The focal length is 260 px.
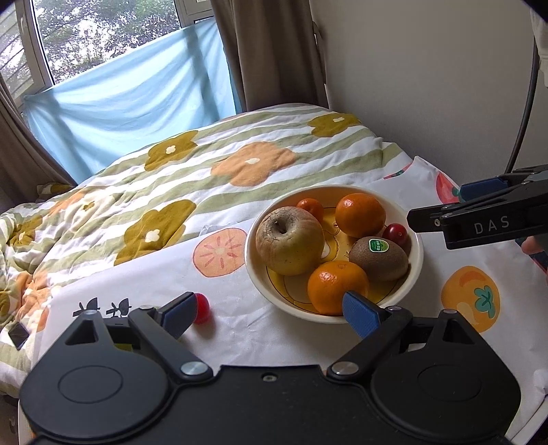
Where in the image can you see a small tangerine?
(310, 207)

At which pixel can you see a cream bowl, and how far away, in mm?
(416,260), 238 mm

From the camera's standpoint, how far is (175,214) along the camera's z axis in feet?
2.40

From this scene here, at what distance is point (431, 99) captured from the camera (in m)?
0.69

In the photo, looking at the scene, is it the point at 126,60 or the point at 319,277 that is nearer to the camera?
the point at 319,277

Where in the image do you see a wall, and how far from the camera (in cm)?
[428,86], 66.1 cm

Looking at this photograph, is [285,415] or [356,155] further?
[356,155]

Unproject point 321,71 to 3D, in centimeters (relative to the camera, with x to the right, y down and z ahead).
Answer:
(29.5, -94.9, 121.8)

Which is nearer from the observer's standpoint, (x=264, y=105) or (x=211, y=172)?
(x=211, y=172)

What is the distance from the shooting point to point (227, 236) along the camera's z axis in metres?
0.36

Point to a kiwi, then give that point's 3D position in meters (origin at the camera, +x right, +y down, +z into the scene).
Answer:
[378,258], at (0.109, 0.022, 0.240)

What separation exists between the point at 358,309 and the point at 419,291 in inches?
6.99

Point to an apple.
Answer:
(289, 240)

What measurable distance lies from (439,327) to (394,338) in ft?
0.07

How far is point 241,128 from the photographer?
42.00 inches

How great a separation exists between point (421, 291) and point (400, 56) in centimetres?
93.7

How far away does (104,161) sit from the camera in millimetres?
1349

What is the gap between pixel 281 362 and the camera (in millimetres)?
227

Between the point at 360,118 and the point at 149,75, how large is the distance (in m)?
1.21

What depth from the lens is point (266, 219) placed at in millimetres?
277

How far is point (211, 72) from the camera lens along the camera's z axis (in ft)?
4.18

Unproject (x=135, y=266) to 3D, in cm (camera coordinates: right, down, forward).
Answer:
(-20.8, 4.6, 35.4)

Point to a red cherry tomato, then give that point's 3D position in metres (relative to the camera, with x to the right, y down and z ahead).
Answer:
(396,233), at (0.141, -0.004, 0.263)
